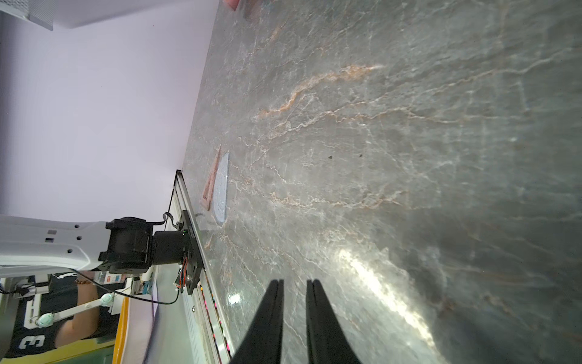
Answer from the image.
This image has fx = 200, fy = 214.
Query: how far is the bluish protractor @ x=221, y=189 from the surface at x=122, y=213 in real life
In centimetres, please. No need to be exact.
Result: 52
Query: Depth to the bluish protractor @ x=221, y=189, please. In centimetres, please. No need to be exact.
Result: 34
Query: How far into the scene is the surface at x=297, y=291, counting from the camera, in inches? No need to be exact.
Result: 7
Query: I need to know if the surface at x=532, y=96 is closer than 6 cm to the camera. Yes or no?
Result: no
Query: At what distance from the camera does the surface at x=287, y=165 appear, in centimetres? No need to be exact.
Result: 21
